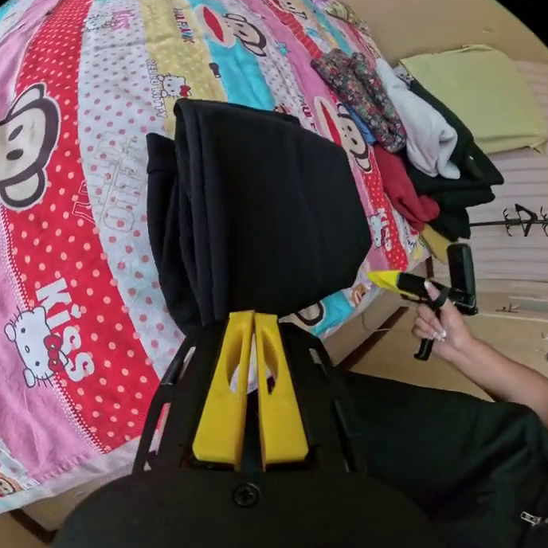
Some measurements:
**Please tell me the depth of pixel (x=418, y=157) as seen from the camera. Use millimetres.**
478 mm or so.

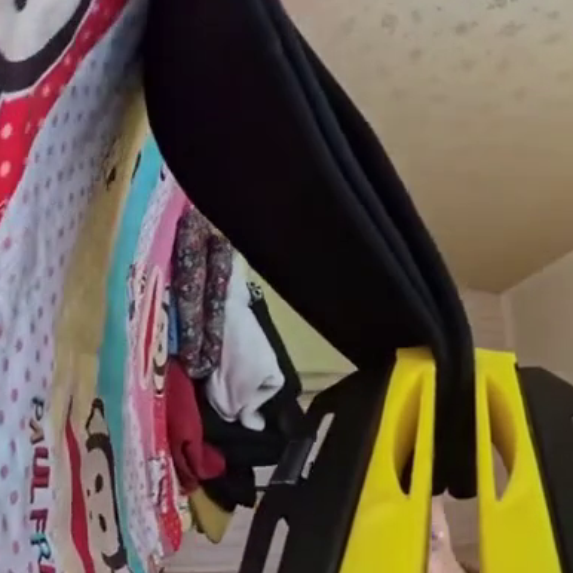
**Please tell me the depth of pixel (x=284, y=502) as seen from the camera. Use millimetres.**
79 mm or so.

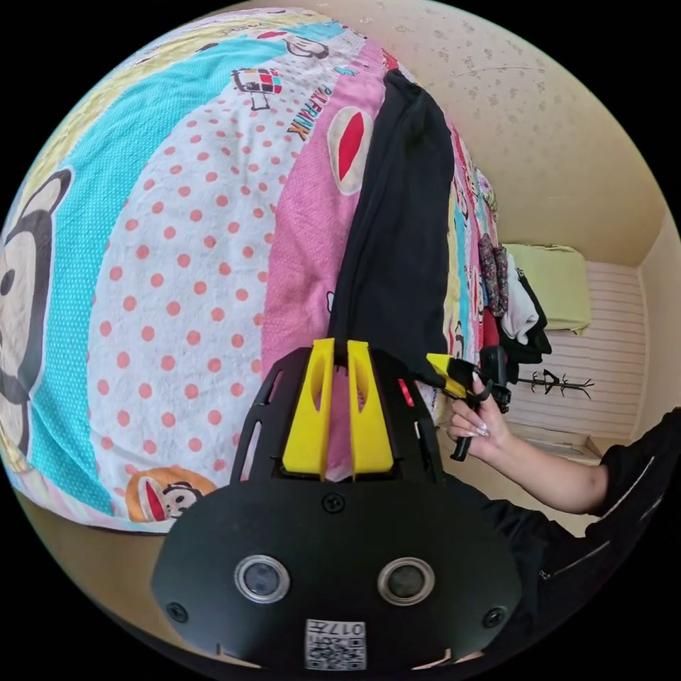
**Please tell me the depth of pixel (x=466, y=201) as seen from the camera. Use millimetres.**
509 mm or so.

